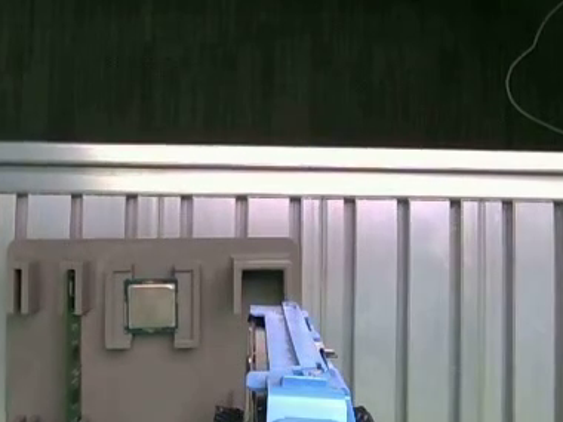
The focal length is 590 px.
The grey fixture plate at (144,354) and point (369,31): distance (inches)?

40.6 in.

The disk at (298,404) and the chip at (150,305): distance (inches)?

11.4 in.

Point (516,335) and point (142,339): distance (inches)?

10.8 in.

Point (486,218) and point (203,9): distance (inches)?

37.8 in.

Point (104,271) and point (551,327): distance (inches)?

13.0 in.

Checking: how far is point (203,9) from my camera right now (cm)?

123.5 cm.

